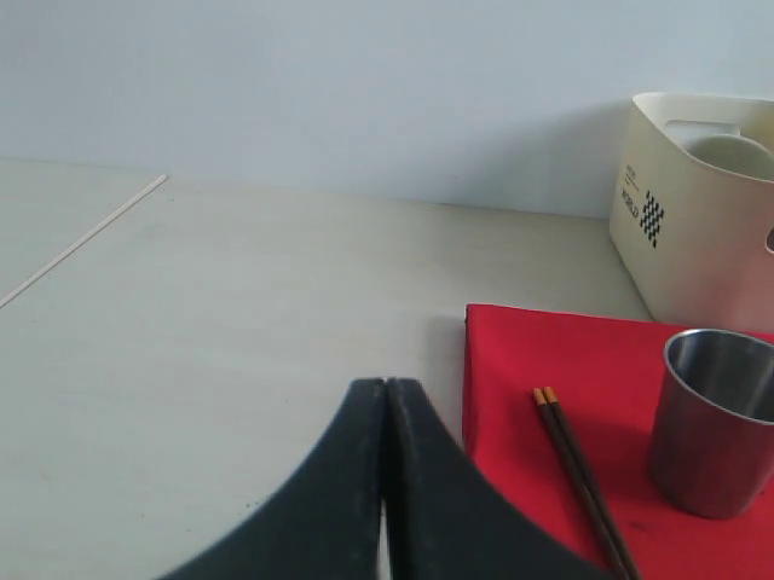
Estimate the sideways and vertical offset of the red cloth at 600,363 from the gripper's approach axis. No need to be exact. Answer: 16 centimeters to the right, 15 centimeters down
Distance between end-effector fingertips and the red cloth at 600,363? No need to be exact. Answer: around 36 centimeters
